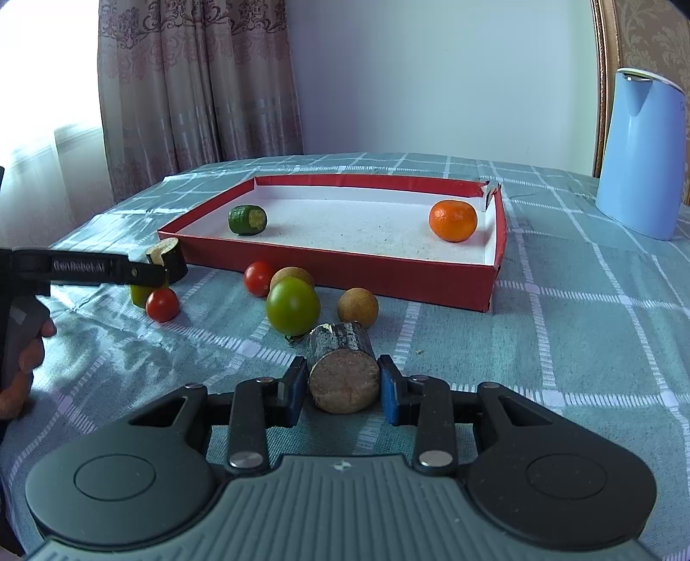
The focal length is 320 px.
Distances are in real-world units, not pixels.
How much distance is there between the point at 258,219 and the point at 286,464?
0.303m

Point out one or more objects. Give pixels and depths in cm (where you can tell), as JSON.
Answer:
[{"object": "orange", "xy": [453, 220], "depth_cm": 27.1}, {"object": "tray", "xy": [345, 259], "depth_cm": 21.5}, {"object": "table", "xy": [582, 345], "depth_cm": 16.1}, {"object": "kettle", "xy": [643, 156]}, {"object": "dark-skinned chunk", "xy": [343, 371], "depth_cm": 12.3}]

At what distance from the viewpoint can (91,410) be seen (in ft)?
0.468

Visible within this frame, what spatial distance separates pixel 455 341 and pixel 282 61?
1.464 m

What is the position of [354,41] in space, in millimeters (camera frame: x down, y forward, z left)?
(-959, 992, -51)

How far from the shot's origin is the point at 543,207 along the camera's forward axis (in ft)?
1.173

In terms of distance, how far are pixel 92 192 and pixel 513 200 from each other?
114.7 cm

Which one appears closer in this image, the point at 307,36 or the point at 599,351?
the point at 599,351

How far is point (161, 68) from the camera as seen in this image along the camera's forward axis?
0.757 meters

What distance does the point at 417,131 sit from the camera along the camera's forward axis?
107.8 cm

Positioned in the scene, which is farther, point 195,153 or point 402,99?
point 402,99

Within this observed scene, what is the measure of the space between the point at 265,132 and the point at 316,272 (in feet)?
4.071

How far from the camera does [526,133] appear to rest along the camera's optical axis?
0.848m

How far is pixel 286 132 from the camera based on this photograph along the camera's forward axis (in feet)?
4.421

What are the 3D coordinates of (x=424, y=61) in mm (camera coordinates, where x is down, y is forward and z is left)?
(-796, 909, -294)

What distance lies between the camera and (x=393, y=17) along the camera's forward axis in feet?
2.826

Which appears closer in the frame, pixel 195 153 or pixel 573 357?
pixel 573 357

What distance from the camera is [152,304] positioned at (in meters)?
0.215
